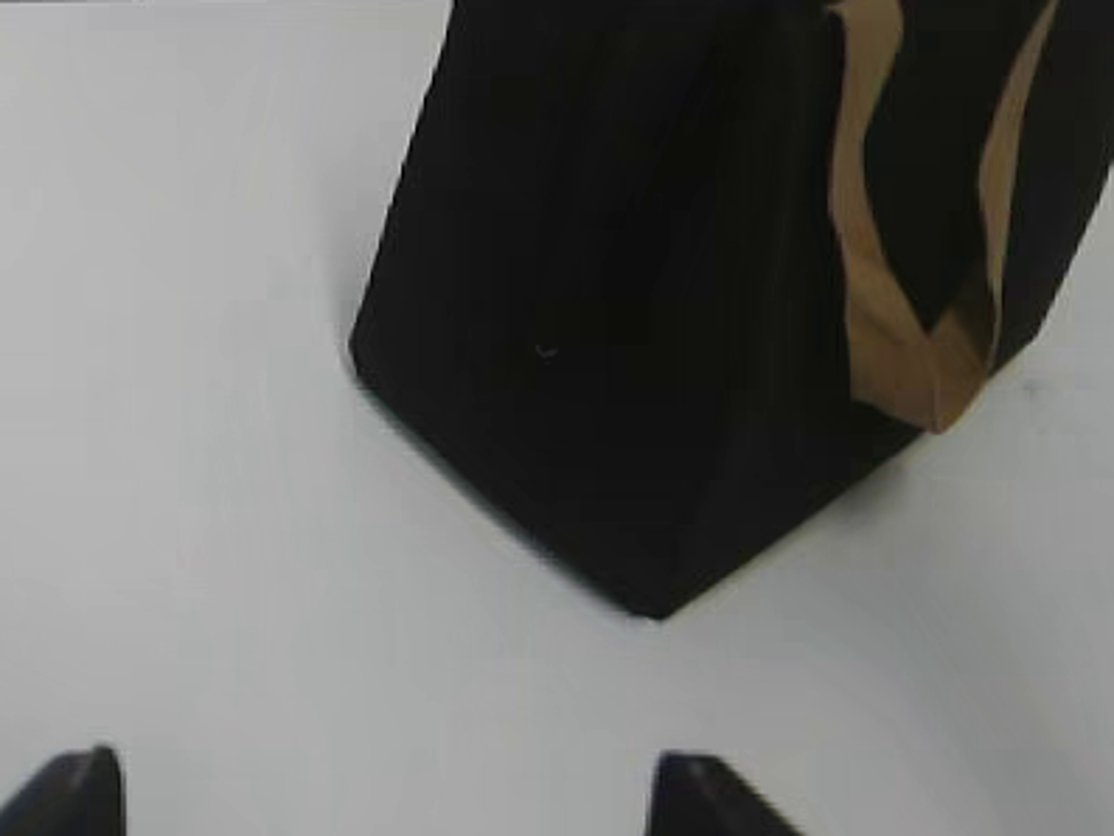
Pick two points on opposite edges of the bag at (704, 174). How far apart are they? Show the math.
Physical span ≈ 22.0 cm
Edges: (431, 91), (1060, 282)
Span in pixels = sqrt((1060 - 431)^2 + (282 - 91)^2) = 657 px
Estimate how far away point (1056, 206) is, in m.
0.434
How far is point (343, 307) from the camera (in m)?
0.557
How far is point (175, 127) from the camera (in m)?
0.641
